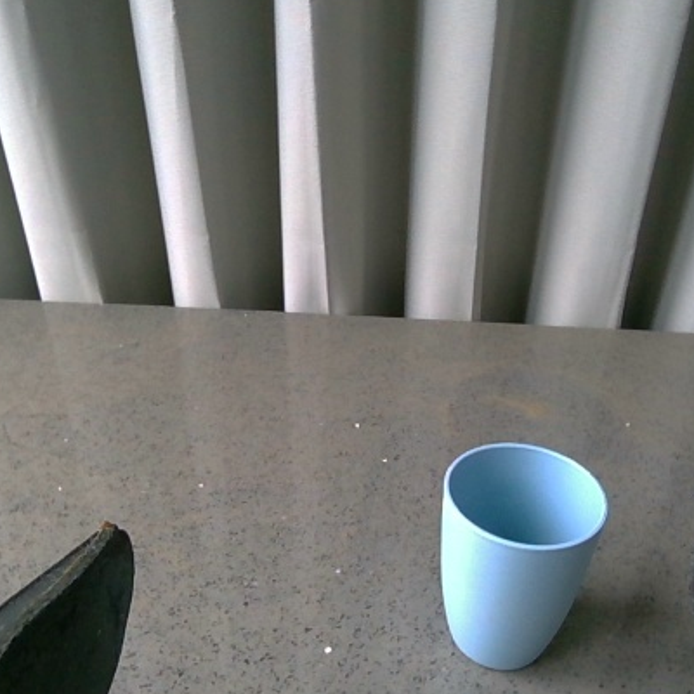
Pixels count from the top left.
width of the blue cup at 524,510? I'd say 7.1 cm.
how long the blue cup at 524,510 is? Around 11.6 cm, longest side.
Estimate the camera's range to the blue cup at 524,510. 37.9 cm.
